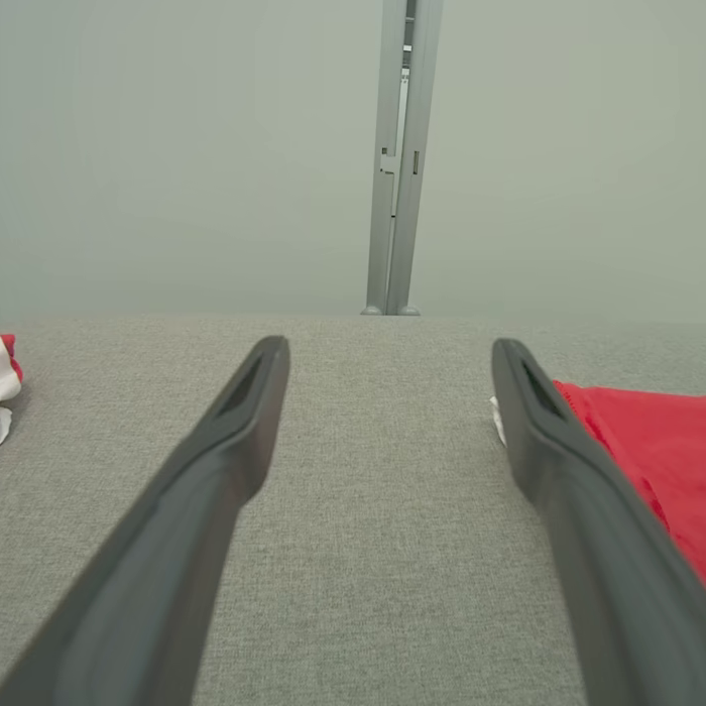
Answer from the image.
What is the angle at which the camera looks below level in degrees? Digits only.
32

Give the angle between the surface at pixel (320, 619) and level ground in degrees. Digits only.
0

